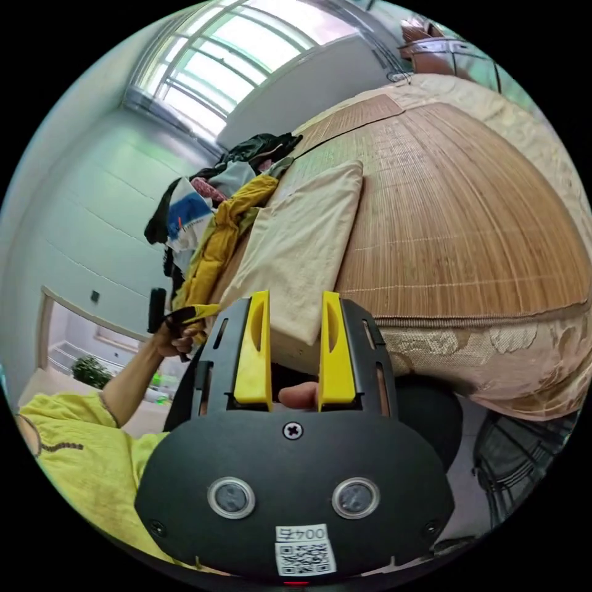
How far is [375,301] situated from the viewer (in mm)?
227

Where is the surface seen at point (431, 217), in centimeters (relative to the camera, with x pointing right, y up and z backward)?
(22.4, 13.6, -20.6)

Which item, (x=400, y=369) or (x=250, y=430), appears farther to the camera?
(x=400, y=369)

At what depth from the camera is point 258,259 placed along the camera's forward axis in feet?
1.45

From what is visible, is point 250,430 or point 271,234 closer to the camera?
point 250,430

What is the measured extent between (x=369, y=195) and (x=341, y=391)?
0.40m

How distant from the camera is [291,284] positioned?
33.2 cm

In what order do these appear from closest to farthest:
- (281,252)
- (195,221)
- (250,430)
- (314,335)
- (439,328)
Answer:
(250,430), (439,328), (314,335), (281,252), (195,221)

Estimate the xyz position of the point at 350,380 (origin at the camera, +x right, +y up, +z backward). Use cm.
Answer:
(2.4, -3.3, -6.6)

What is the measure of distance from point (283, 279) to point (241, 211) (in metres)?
0.51

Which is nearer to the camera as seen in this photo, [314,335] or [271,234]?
[314,335]

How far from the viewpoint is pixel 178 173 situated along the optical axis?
1.90m

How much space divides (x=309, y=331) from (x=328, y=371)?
19.6cm

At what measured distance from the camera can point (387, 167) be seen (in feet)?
1.01

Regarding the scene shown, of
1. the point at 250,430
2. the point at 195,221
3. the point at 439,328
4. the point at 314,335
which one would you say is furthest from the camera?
the point at 195,221

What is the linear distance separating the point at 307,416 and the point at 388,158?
54.8cm

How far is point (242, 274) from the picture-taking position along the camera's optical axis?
0.46 metres

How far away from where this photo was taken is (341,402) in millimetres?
60

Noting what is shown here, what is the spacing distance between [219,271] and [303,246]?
47.2 cm

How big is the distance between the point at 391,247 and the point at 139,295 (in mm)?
2631

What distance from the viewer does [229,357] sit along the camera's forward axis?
0.07 metres

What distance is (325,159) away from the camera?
0.53 metres

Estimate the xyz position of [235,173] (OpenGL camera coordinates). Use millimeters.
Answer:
(-317, 704, -764)
